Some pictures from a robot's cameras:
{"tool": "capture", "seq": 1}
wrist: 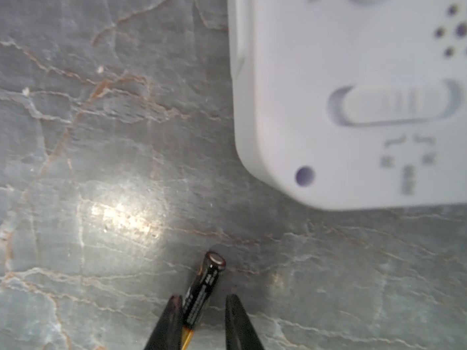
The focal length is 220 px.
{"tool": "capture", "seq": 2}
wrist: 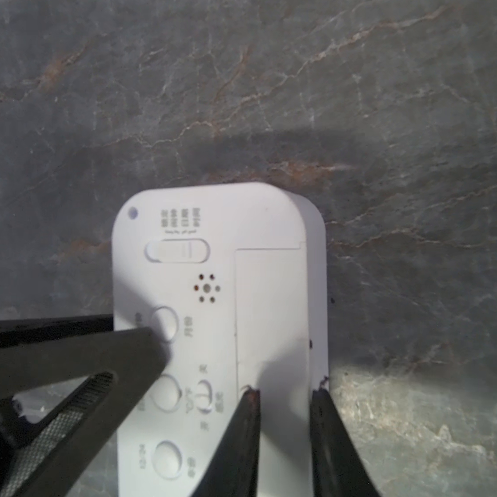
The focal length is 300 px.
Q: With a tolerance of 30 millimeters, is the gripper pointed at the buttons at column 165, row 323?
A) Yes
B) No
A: B
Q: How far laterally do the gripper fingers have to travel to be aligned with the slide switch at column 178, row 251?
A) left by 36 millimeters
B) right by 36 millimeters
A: A
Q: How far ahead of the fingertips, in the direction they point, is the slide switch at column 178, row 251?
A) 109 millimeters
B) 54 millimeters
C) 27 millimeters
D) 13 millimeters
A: C
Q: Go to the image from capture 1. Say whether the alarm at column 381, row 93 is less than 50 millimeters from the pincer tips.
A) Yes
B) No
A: B
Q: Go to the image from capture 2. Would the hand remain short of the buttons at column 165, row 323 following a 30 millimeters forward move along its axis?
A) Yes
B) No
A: B
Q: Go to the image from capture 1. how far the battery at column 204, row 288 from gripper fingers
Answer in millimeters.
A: 8 millimeters
